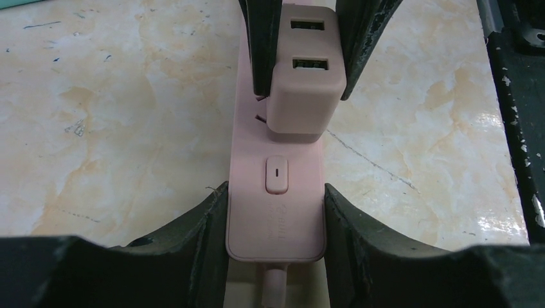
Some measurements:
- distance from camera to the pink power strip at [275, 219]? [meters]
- It's 0.119m away.
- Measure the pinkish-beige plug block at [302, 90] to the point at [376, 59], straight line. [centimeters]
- Best guess: 13.0cm.
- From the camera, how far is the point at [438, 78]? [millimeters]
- The point at [438, 78] sits about 196mm away.
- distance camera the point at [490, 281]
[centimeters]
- Roughly 3.5cm.
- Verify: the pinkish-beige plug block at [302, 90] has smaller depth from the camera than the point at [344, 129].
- yes
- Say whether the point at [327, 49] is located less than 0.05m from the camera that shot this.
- no
